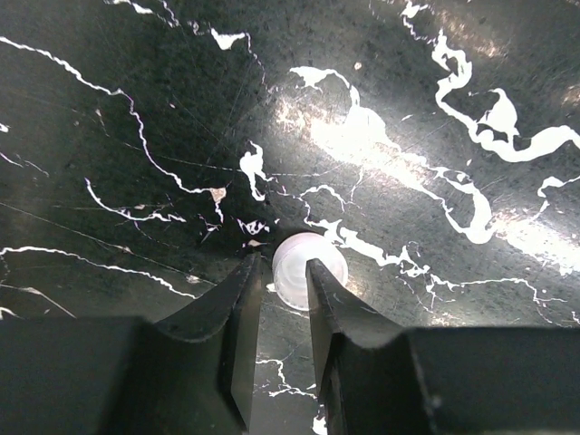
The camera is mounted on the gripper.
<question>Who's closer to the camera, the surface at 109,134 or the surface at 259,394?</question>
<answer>Pretty sure it's the surface at 109,134.</answer>
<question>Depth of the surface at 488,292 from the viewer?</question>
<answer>That's 17.9 cm.</answer>
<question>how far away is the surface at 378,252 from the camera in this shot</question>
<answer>It's about 16.3 cm away.</answer>
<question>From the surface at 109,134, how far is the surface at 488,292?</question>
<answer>Roughly 18.9 cm.</answer>
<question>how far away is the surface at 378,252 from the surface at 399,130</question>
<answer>The distance is about 5.5 cm.</answer>
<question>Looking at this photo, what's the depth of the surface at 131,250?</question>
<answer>Its depth is about 14.7 cm.</answer>
